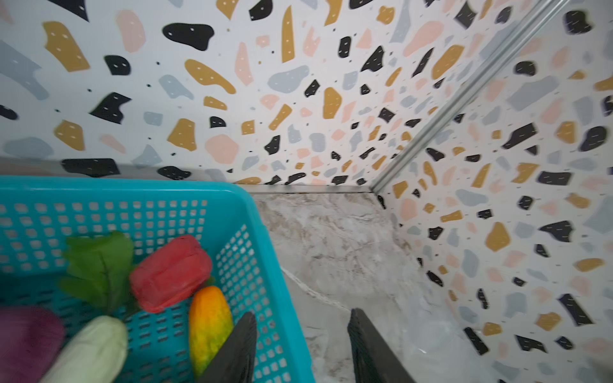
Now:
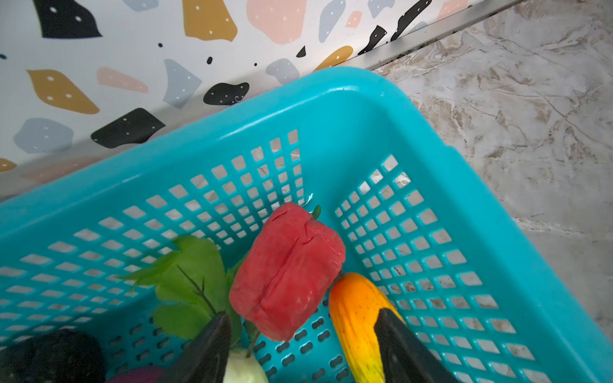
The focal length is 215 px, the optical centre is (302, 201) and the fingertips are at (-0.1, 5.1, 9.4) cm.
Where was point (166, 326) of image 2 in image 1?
[67, 291]
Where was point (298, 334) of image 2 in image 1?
[161, 329]
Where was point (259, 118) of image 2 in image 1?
[175, 188]
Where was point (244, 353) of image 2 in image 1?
[119, 318]
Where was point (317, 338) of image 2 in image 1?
[173, 334]
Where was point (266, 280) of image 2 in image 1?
[159, 267]
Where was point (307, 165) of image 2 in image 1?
[205, 221]
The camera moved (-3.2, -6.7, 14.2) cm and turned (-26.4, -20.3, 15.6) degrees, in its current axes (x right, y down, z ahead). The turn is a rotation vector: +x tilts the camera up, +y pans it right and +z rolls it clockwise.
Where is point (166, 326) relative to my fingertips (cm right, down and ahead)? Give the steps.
Same point in image 1: (67, 291)
Lens distortion: small
With the camera's turn undone = (67, 291) rotated by (26.4, 20.3, -15.6) degrees = (215, 212)
Shift in y = 212 − 326 = -114 px
Pixels from centre = 212 − 201 = 11 px
Depth = (focal length × move down − pixels from centre × move ahead) / shift = (215 × (-6.7) − 11 × 14.2) / (-114) = (-1440.5 − 156.2) / (-114) = -1596.7 / (-114) = 14.0 cm
Right of the camera ≈ -8.9 cm
Down from the camera ≈ 7.6 cm
Offset = (right, down, depth) − fingertips = (-8.9, 7.6, 14.0) − (-0.1, 5.1, 9.4) = (-8.8, 2.5, 4.6) cm
If I closed now, would that point be between the fingertips? no
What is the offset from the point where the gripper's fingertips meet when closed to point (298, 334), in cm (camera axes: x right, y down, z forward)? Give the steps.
Same point in image 1: (161, 329)
Lens distortion: small
With the camera's turn undone = (161, 329) rotated by (26.4, 20.3, -15.6) degrees = (282, 226)
Shift in y = 226 − 334 = -108 px
Pixels from centre = 226 − 201 = 25 px
Depth = (focal length × move down − pixels from centre × move ahead) / shift = (215 × (-6.7) − 25 × 14.2) / (-108) = (-1440.5 − 355) / (-108) = -1795.5 / (-108) = 16.6 cm
Right of the camera ≈ -0.3 cm
Down from the camera ≈ 9.5 cm
Offset = (right, down, depth) − fingertips = (-0.3, 9.5, 16.6) − (-0.1, 5.1, 9.4) = (-0.2, 4.4, 7.2) cm
If I closed now, would that point be between the fingertips? no
